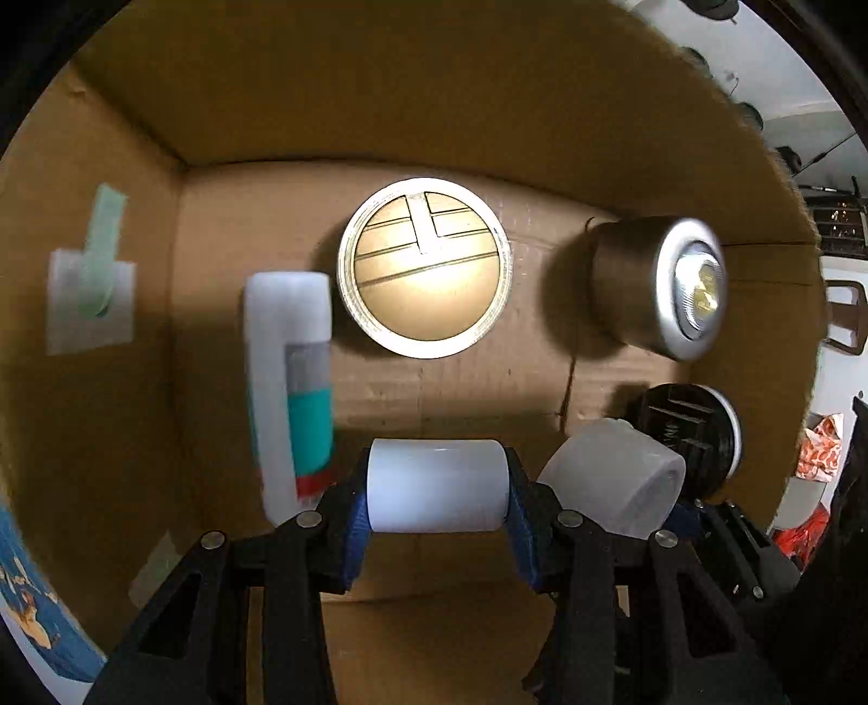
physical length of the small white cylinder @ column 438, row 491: 4 cm
